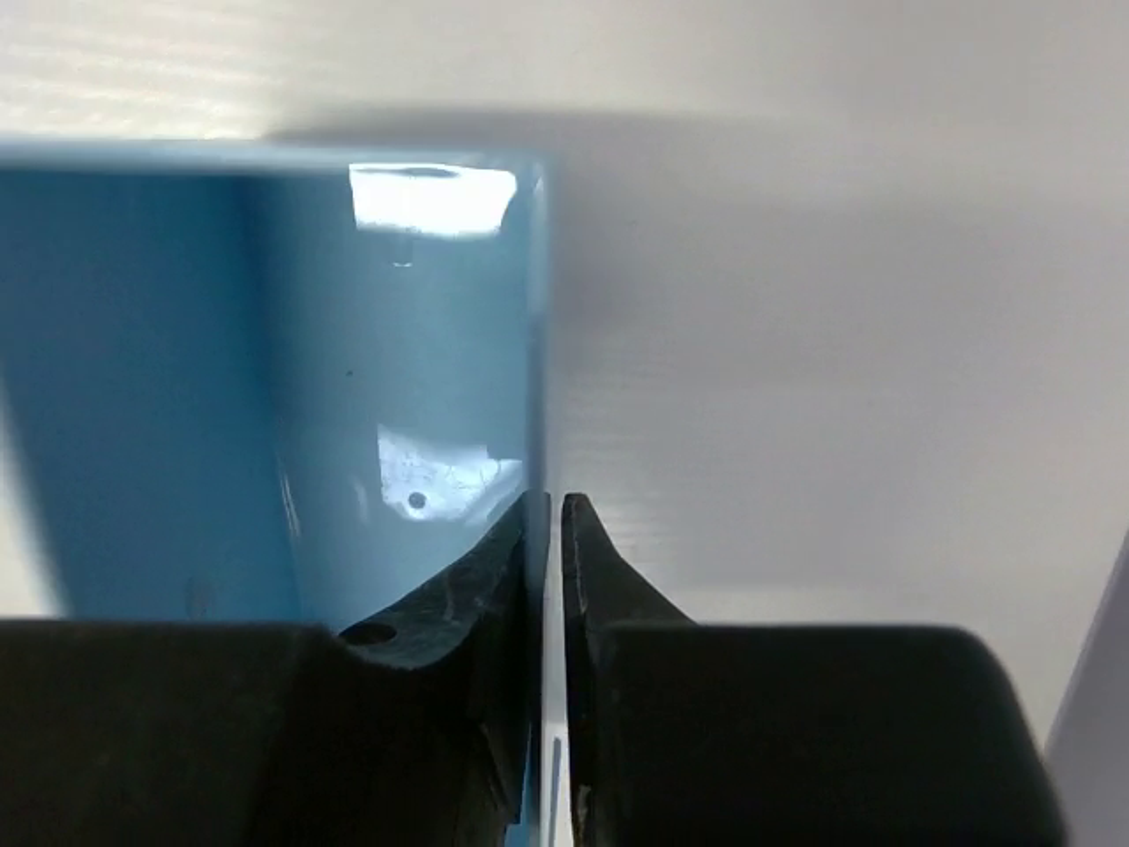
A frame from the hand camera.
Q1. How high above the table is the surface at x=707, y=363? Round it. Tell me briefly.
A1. Its height is 0 cm.

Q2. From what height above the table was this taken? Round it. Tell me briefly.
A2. The camera is at 17 cm.

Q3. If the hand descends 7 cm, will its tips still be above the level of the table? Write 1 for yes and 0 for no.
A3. 0

